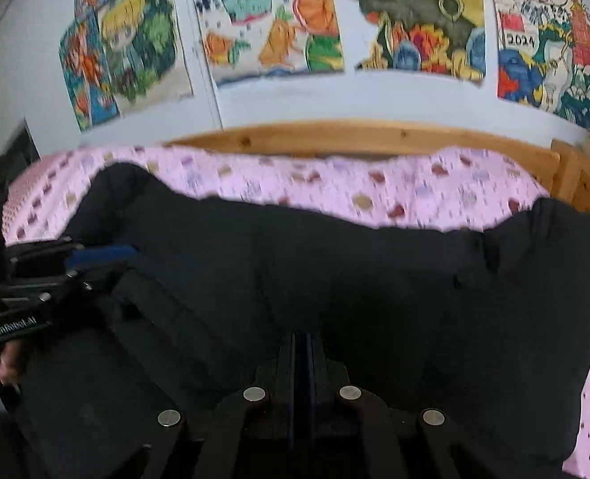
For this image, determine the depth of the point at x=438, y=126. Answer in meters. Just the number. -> 0.378
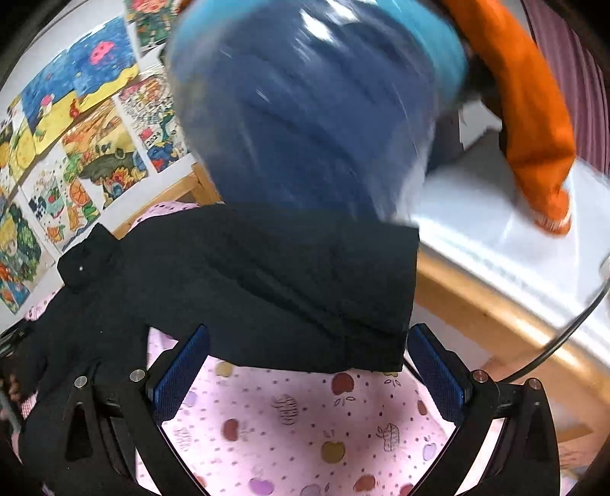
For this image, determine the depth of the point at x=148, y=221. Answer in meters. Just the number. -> 0.440
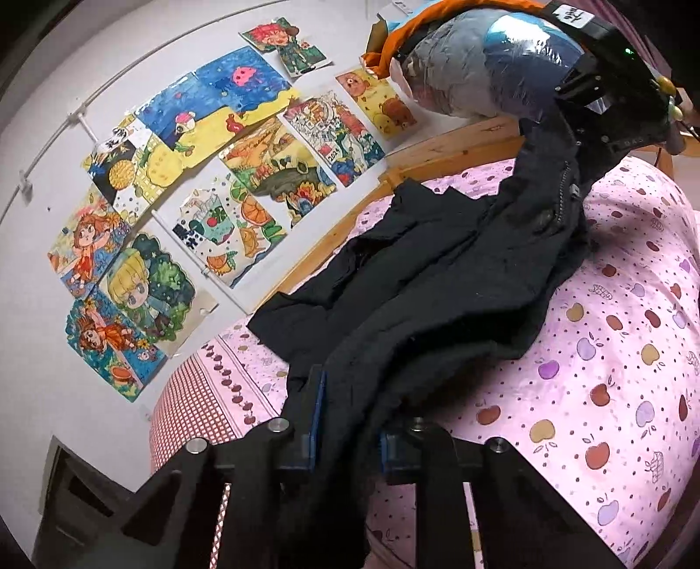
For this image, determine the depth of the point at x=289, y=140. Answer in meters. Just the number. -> 0.798
